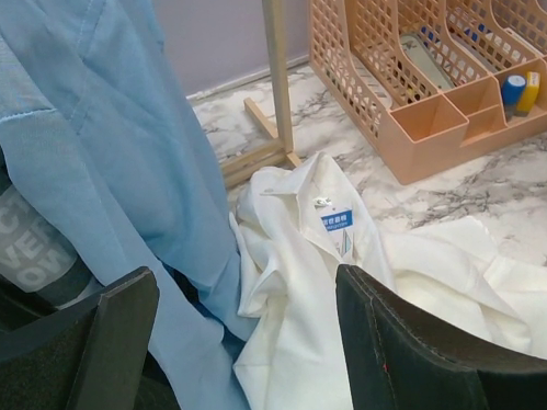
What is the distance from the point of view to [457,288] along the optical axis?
0.440 m

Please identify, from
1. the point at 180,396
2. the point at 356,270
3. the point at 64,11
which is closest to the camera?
the point at 356,270

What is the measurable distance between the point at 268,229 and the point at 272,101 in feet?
1.183

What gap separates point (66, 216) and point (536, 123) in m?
0.651

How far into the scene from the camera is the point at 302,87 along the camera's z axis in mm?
764

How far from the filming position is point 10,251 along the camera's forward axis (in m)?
0.252

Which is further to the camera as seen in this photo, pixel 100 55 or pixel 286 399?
pixel 286 399

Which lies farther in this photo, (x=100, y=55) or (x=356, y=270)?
(x=100, y=55)

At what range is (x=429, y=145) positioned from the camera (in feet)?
1.843

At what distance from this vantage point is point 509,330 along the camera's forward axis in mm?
446

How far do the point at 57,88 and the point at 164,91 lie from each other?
0.289 ft

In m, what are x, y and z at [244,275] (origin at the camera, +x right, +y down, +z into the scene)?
(-0.027, 0.066, 0.401)

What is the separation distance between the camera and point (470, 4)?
0.714 meters

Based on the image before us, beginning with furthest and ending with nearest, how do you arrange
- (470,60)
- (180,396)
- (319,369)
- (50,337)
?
1. (470,60)
2. (319,369)
3. (180,396)
4. (50,337)

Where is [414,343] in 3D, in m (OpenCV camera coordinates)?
(0.026, 0.026, 0.079)

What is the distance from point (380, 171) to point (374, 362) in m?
0.560

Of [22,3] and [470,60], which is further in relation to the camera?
[470,60]

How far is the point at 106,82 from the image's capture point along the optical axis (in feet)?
0.871

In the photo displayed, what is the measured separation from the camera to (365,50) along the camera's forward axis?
2.477 ft

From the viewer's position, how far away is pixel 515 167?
61.8cm

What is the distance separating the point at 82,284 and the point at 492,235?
1.614ft

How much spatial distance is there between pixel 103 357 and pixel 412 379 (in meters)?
0.068

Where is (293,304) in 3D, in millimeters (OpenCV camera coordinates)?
(18, 92, 397)
